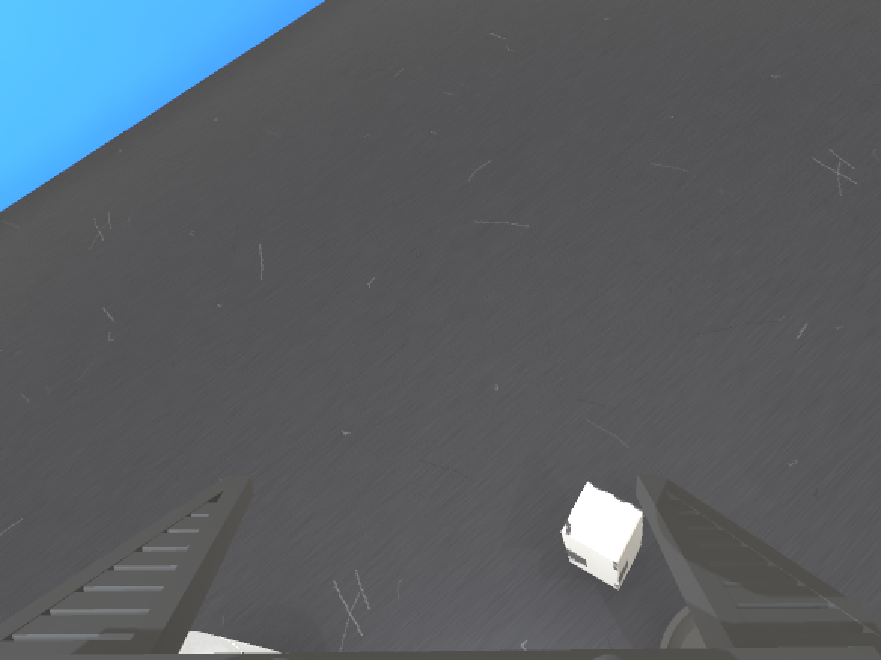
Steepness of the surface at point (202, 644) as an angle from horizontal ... 60 degrees
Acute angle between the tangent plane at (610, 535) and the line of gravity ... 90 degrees
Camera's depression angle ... 55 degrees
